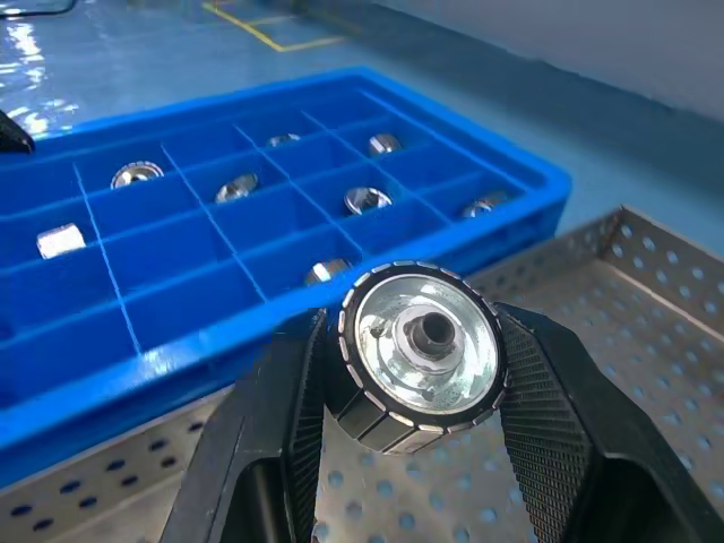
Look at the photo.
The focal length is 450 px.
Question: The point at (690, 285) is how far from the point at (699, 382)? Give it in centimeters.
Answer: It comes to 6.7 cm.

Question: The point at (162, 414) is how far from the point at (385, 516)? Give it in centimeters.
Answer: It comes to 10.6 cm.

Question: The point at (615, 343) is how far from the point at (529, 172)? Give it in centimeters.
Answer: It comes to 12.1 cm.

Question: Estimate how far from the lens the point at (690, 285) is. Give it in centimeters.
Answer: The depth is 28.4 cm.

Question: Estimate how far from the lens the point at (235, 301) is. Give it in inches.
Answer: Maybe 10.1 in.

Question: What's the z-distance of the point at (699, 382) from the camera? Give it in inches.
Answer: 9.9 in or so.

